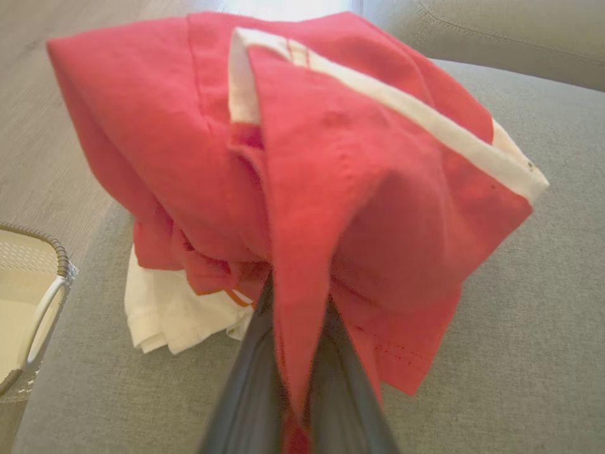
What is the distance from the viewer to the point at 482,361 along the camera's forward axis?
0.169 metres

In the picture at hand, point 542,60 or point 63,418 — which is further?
point 542,60

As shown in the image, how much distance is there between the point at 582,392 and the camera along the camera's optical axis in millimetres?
165

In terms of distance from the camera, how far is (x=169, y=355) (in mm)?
165

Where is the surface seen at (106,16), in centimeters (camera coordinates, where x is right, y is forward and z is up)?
(-62.7, 96.7, 67.7)

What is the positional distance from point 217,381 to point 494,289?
17.1 cm

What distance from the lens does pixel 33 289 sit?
0.525 metres

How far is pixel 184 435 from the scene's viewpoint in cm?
14.9

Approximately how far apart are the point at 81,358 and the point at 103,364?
17mm

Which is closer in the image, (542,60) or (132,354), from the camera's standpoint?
(132,354)

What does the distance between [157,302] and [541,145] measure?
0.305 meters

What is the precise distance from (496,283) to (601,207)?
0.384 ft

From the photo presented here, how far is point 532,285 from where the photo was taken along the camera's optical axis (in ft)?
0.625

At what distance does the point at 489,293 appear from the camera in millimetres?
186

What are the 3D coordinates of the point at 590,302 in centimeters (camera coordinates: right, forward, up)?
(18.0, 18.8, -4.7)

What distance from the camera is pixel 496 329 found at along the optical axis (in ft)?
0.581

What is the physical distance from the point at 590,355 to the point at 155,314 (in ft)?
0.815

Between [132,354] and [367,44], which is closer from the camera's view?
[367,44]

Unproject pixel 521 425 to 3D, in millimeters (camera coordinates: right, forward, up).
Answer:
(117, 157, -106)

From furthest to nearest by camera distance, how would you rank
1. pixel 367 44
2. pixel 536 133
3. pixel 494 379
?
pixel 536 133
pixel 494 379
pixel 367 44

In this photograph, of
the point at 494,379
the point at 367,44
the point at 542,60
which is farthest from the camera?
the point at 542,60

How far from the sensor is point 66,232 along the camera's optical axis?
0.616 metres

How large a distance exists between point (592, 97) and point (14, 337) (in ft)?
2.769
